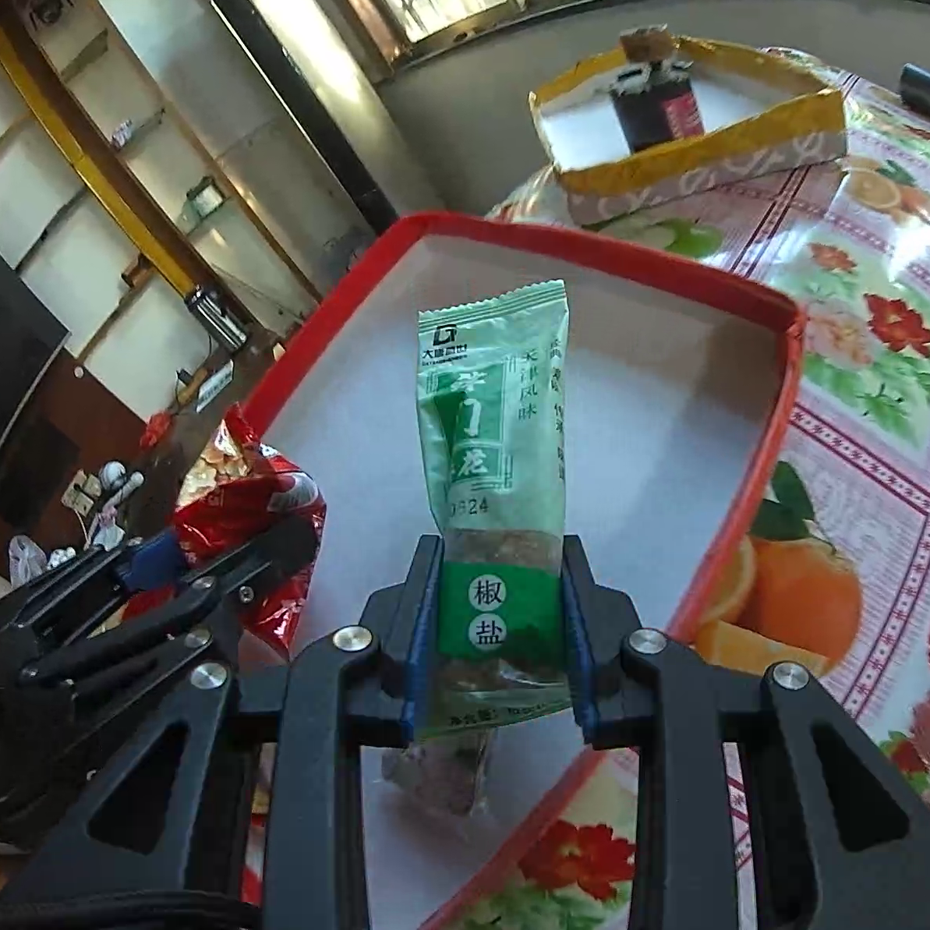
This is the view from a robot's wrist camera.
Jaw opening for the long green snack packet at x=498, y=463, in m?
0.033 m
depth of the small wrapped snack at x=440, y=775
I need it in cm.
11.4 cm
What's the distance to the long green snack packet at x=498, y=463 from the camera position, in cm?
11.3 cm
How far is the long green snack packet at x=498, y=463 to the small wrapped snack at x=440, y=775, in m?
0.095 m
